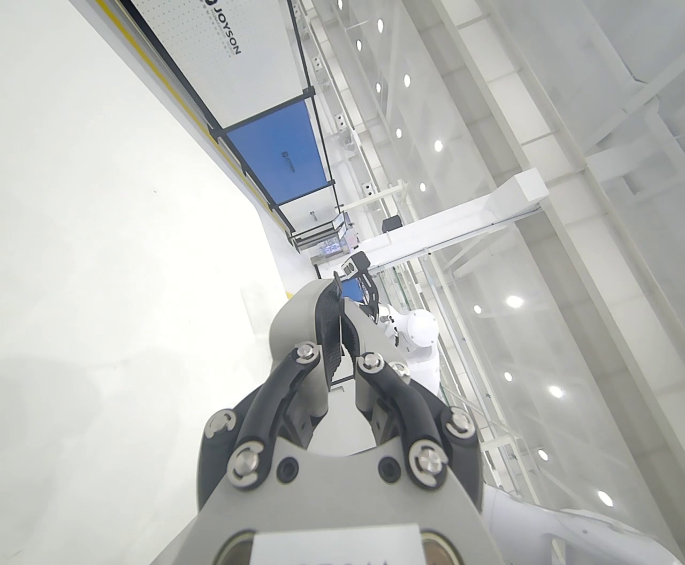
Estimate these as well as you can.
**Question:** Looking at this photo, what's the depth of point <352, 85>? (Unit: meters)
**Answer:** 4.73 m.

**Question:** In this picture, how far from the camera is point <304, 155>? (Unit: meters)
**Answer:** 2.66 m.

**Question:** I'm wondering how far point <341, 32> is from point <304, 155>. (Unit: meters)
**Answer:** 4.06 m.

